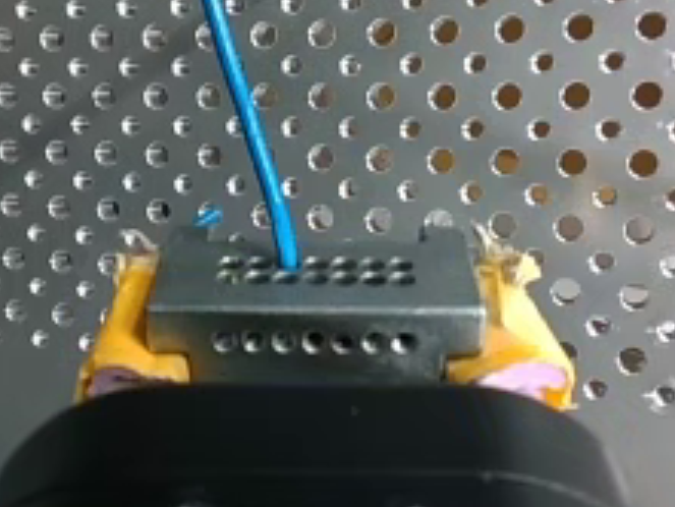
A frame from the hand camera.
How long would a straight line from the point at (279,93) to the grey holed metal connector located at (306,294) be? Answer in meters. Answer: 0.192 m
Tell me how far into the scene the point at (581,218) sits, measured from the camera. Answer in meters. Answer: 0.281 m
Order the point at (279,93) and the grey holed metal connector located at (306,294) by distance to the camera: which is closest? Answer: the grey holed metal connector located at (306,294)
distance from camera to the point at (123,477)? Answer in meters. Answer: 0.079 m
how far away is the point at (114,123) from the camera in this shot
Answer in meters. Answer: 0.319 m
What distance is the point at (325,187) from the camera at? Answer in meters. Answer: 0.301 m
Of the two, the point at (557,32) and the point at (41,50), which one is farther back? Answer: the point at (41,50)
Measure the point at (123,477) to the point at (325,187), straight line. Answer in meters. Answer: 0.226 m
